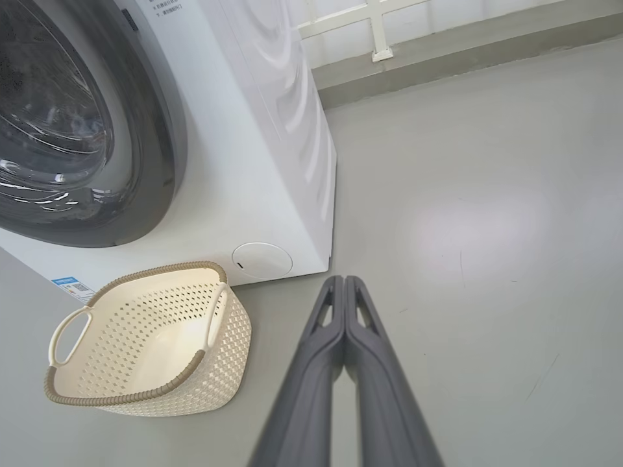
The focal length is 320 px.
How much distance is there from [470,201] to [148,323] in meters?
0.664

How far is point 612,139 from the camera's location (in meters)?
0.566

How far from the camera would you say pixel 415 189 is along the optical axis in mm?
668

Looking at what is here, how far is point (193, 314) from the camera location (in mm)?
615

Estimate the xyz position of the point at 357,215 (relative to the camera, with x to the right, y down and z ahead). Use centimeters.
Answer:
(9.9, -3.8, 67.3)

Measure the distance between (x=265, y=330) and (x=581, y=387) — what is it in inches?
17.40

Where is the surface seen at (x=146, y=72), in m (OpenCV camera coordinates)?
(-0.156, -0.153, 0.305)

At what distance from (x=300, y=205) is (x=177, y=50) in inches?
9.52

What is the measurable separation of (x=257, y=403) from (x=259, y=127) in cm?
38.4

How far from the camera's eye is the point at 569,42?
867 millimetres

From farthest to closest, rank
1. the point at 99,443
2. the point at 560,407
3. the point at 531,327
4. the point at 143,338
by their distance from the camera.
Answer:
the point at 143,338 > the point at 99,443 > the point at 531,327 > the point at 560,407

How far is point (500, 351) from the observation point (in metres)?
0.388

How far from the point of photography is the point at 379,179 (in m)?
0.734

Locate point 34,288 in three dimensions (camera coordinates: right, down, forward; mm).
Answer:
(-806, 162, 948)

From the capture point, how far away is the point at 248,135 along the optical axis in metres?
0.385

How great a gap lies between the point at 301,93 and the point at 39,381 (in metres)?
0.794

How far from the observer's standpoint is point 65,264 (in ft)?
2.029

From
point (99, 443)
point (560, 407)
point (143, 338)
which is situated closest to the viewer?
point (560, 407)

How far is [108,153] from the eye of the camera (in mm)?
393

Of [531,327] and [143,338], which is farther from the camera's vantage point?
[143,338]

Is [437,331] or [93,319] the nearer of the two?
[437,331]

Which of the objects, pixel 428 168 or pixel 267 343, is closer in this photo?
pixel 267 343

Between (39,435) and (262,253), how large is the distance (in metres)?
0.529
